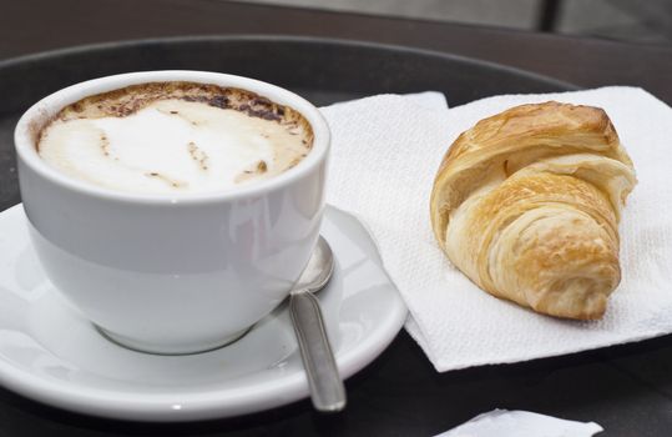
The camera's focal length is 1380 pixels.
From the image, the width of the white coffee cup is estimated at 8.9 centimetres.
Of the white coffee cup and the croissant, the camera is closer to the white coffee cup.
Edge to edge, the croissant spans 7.6 centimetres.
